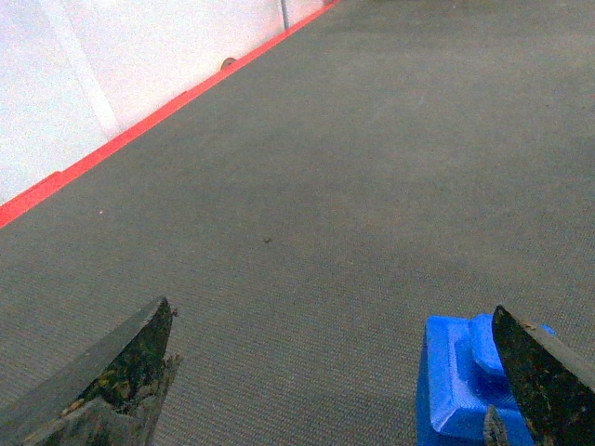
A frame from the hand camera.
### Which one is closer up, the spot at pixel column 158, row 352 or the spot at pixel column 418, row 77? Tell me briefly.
The spot at pixel column 158, row 352 is closest.

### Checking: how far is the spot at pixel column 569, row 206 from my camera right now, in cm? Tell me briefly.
That's 28.9 centimeters.

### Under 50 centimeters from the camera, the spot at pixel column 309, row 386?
yes

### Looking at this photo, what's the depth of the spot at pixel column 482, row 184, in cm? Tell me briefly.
It's roughly 32.7 centimeters from the lens.

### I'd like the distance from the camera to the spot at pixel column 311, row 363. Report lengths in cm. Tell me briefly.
21.7 centimeters.

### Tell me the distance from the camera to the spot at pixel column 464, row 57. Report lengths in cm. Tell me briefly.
Estimated at 59.8 centimeters.

